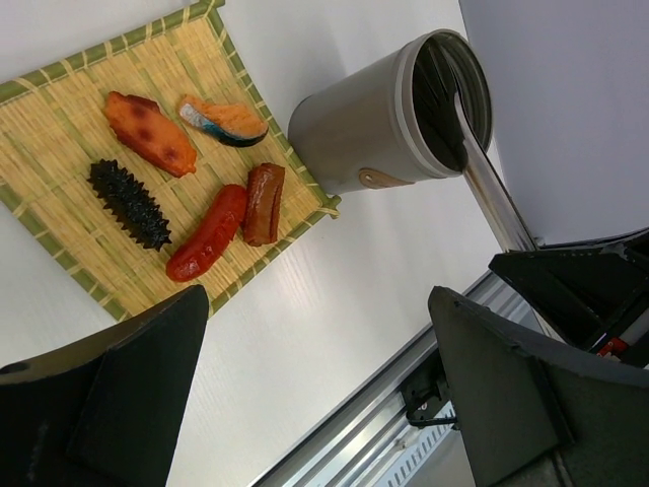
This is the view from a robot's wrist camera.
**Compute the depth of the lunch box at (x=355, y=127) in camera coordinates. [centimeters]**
Around 31 cm

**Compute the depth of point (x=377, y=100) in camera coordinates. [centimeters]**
Around 29 cm

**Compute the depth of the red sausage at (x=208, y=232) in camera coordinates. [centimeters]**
Around 31 cm

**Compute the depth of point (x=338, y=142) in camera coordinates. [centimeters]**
Around 33 cm

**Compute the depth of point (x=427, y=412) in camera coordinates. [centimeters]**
Around 49 cm

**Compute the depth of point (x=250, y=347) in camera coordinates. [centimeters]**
Around 36 cm

